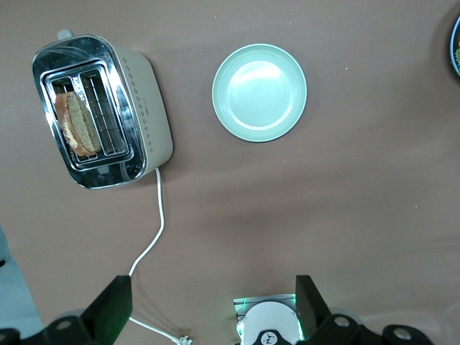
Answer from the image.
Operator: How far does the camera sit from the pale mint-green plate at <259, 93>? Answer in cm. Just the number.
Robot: 59.8
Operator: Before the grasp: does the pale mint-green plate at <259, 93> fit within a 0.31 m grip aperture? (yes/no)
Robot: Yes.
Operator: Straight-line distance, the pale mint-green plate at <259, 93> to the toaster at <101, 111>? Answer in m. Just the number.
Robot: 0.314
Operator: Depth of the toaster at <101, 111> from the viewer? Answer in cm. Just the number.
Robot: 47.6
